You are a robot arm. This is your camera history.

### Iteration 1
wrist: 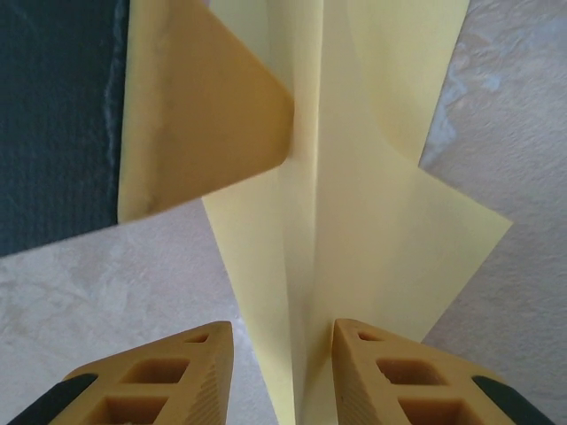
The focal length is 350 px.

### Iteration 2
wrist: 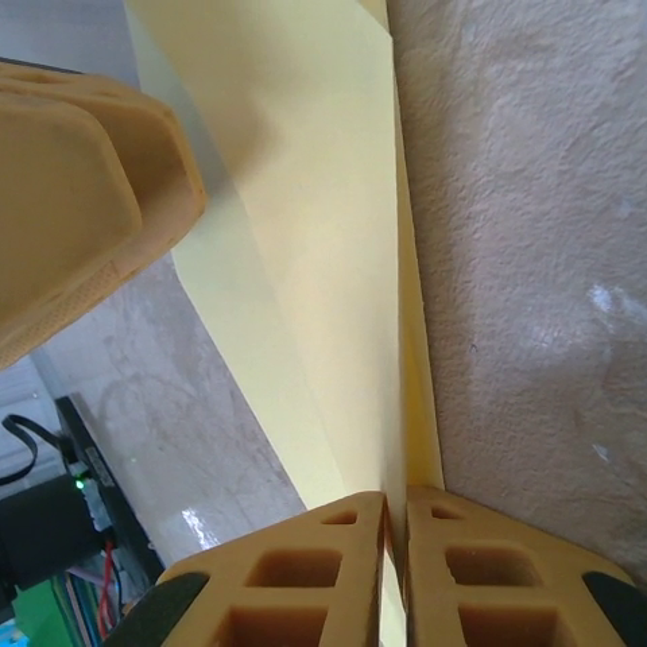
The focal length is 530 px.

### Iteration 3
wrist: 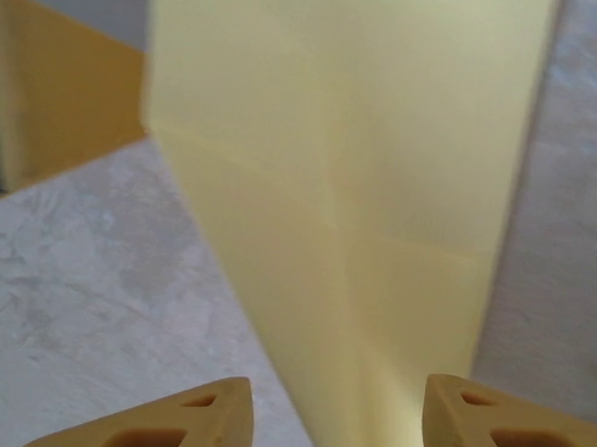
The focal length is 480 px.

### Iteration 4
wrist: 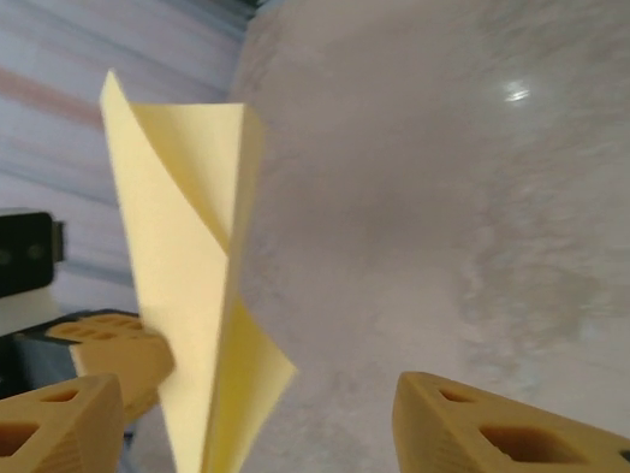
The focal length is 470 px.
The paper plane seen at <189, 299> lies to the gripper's left.
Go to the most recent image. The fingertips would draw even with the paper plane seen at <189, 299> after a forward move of 4 inches.
